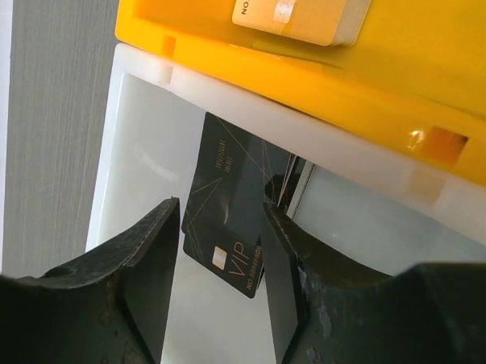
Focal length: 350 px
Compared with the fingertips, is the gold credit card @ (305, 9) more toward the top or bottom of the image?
top
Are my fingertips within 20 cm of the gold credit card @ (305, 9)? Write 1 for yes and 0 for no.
1
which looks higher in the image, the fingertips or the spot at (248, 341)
the fingertips
